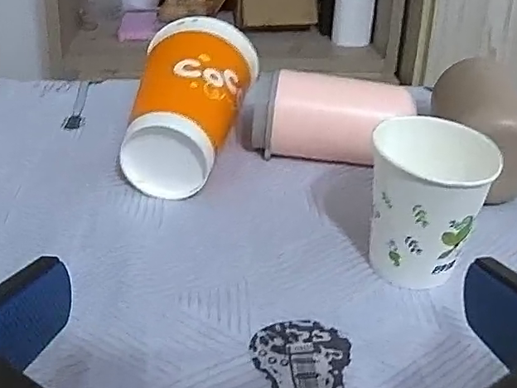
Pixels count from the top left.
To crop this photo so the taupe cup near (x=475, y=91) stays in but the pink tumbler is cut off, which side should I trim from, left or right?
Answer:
Left.
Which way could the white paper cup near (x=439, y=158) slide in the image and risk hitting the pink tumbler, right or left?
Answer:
Left.
